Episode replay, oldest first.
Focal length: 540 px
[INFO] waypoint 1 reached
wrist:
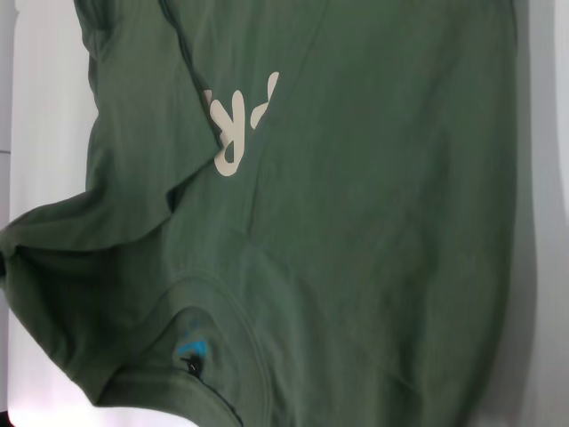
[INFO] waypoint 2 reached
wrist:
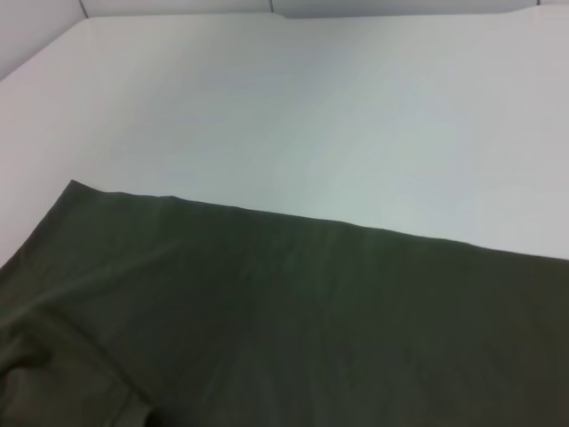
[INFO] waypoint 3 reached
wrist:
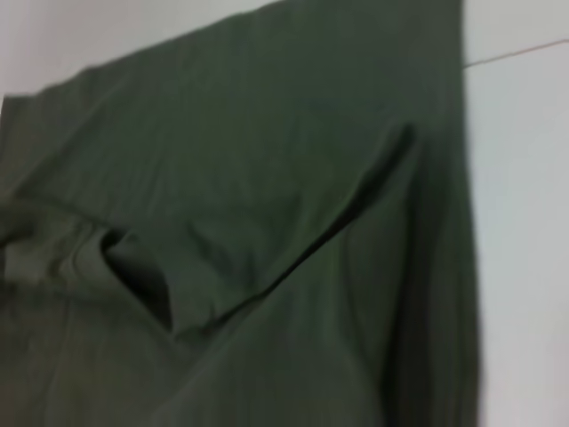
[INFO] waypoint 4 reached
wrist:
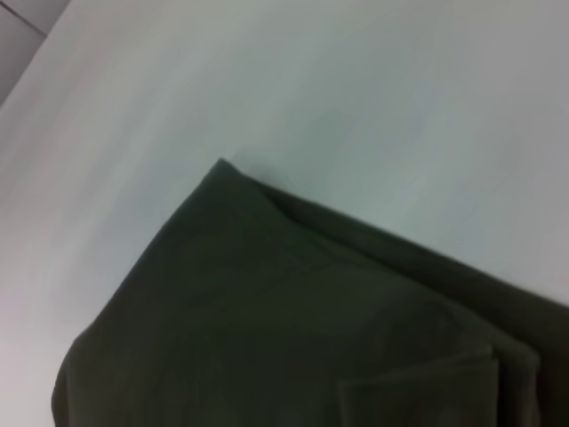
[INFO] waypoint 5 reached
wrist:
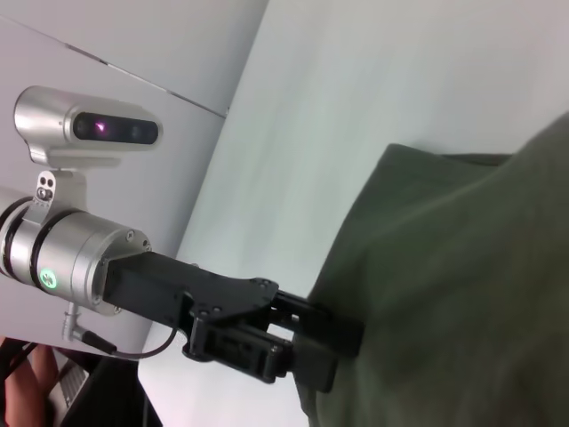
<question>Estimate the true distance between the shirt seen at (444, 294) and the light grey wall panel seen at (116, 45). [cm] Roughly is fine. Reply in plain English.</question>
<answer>About 66 cm, straight-line.</answer>
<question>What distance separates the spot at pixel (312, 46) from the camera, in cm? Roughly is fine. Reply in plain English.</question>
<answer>Around 64 cm.</answer>
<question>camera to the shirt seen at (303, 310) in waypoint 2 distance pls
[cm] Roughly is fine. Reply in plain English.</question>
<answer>Looks like 43 cm.</answer>
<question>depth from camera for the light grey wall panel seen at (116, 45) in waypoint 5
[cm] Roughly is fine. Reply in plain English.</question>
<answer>Depth: 79 cm.</answer>
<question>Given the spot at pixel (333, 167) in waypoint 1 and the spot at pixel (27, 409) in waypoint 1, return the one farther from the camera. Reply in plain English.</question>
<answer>The spot at pixel (27, 409) in waypoint 1, I'd say.</answer>
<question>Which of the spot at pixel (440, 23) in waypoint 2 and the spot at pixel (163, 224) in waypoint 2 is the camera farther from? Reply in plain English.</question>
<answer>Looks like the spot at pixel (440, 23) in waypoint 2.</answer>
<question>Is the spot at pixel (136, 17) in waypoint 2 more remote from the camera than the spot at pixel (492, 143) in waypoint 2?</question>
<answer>Yes</answer>
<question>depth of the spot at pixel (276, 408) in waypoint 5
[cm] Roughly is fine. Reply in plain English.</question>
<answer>The camera is 46 cm from the spot at pixel (276, 408) in waypoint 5.</answer>
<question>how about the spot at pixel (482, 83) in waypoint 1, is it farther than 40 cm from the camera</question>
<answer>No</answer>
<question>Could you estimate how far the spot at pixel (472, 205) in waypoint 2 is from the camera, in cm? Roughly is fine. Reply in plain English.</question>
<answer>It's roughly 48 cm from the lens.</answer>
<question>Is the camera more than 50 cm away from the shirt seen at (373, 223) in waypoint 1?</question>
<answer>No</answer>
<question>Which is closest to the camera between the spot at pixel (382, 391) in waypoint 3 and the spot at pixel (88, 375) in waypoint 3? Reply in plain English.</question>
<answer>The spot at pixel (382, 391) in waypoint 3, it seems.</answer>
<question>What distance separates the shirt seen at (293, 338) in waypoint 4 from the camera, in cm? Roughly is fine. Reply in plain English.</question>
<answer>The depth is 27 cm.</answer>
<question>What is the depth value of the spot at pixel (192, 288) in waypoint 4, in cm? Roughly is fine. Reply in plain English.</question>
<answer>Looks like 32 cm.</answer>
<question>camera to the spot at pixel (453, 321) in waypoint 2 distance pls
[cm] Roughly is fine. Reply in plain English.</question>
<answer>40 cm, roughly.</answer>
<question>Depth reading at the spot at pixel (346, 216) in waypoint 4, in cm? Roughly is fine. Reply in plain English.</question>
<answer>30 cm.</answer>
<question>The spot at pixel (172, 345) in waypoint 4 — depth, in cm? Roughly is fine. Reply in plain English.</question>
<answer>30 cm from the camera.</answer>
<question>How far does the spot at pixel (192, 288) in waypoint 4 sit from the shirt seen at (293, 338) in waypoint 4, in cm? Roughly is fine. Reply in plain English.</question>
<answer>8 cm or so.</answer>
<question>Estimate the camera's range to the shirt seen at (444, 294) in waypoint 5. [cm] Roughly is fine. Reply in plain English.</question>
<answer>Its depth is about 31 cm.</answer>
